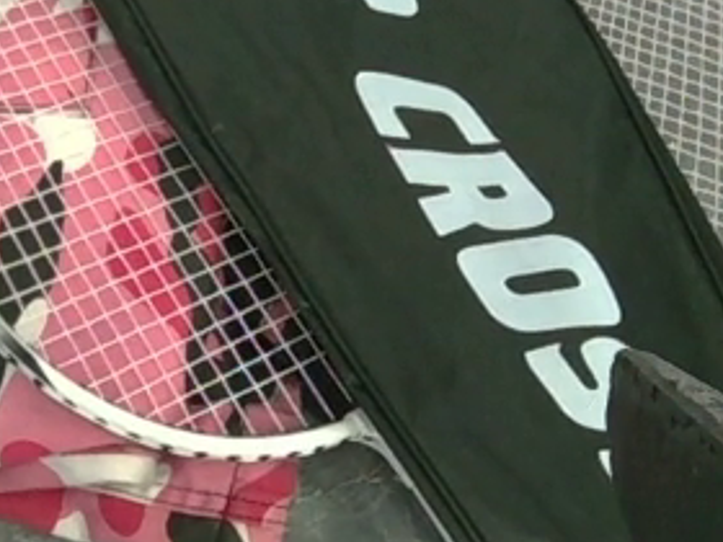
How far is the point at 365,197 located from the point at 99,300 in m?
0.10

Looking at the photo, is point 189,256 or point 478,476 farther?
point 189,256

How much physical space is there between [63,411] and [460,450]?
12.4 cm

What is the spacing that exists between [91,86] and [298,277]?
110 mm

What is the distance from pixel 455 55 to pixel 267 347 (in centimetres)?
15.9

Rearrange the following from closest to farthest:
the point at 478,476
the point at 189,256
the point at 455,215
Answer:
the point at 478,476
the point at 189,256
the point at 455,215

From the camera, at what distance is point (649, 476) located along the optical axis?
13.5 cm

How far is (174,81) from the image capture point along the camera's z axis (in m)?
0.39

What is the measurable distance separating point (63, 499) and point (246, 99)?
0.15 metres

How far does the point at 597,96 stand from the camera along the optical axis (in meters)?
0.47

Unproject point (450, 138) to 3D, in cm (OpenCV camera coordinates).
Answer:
(3.4, -5.2, 43.8)

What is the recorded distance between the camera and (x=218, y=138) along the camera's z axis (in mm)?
380

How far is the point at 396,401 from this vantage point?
353 millimetres

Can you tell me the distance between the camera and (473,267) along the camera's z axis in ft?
1.32

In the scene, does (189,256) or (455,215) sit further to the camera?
(455,215)

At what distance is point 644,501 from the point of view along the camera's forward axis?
13.7 centimetres

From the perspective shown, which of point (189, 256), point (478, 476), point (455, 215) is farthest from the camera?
point (455, 215)

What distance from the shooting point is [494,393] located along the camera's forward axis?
0.37 m

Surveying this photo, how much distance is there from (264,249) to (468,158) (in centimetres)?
10.4

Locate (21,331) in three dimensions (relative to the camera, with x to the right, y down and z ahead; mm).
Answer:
(-109, 19, 352)

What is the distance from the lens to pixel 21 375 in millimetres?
346

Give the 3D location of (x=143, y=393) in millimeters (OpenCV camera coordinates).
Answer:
(-69, 39, 350)
